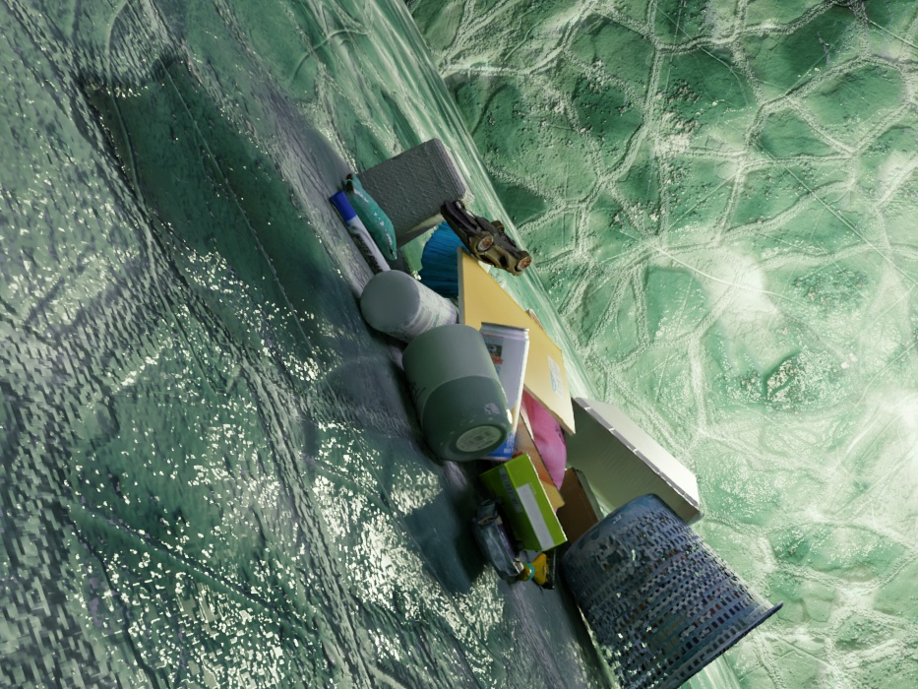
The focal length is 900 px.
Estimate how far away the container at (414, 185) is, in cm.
106.2
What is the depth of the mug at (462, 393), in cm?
84.5
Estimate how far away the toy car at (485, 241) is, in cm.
104.3
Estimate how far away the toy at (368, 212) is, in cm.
98.4
